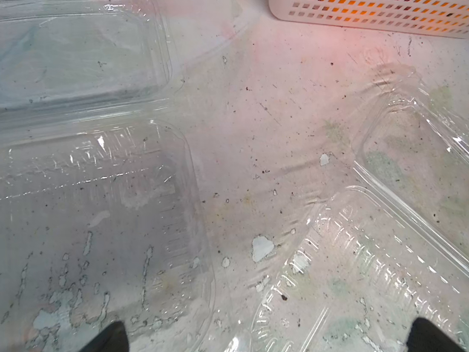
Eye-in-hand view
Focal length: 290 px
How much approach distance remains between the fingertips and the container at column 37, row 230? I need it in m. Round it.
About 0.11m, forward only.
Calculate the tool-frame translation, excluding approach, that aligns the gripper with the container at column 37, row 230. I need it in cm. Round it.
Move the gripper 17cm left and 5cm down.
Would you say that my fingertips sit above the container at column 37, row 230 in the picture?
No.
